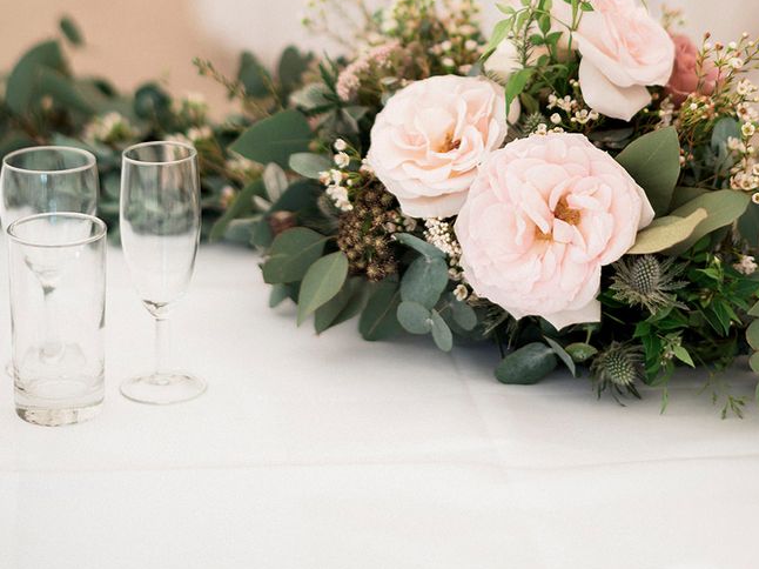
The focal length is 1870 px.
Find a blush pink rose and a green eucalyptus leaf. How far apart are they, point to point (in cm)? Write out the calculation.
Blush pink rose: at (549, 226), depth ≈ 120.9 cm
Green eucalyptus leaf: at (655, 166), depth ≈ 125.0 cm
Difference in the image plane ≈ 8.3 cm
Depth difference = 125.0 - 120.9 = 4.1 cm
Straight-line distance = √(difference in the image plane² + depth difference²) = √(8.3² + 4.1²) = 9.3 cm
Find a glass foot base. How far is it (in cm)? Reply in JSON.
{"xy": [162, 388], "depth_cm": 127.1}
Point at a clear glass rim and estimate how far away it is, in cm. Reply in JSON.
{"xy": [58, 214], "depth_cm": 121.1}
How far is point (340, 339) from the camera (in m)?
1.37
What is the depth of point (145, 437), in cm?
120.9
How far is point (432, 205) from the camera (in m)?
1.26
